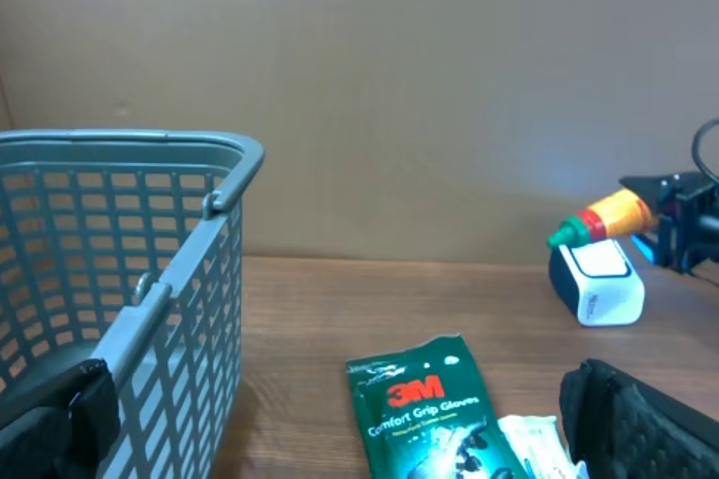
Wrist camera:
Q: To center the gripper on the crinkled green glove packet @ 428,428, go left or right?
A: right
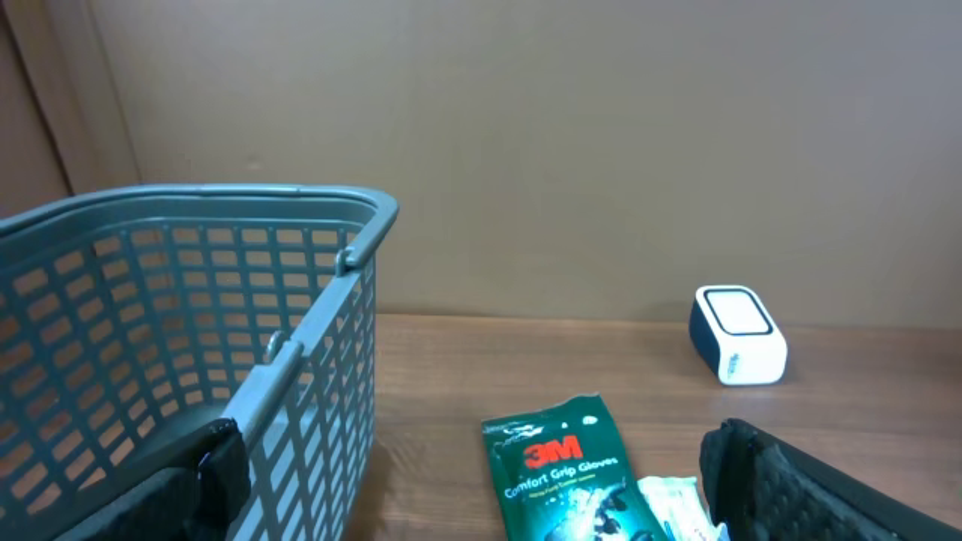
Q: To center the gripper on the crinkled green glove packet @ 565,487, go left or right?
A: right
